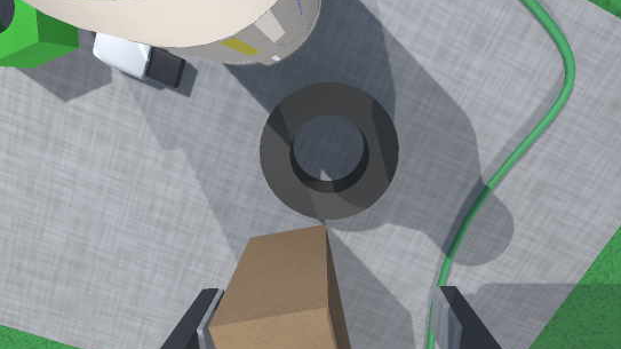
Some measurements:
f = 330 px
sideways move to the roll of tape near (346, 188): right 7 millimetres
the plug near (139, 60) horizontal side vs hand: left
the nut near (24, 33) lateral displacement from the jaws: left 106 millimetres
remaining stroke from the gripper tips to the plug near (139, 60): 23 millimetres
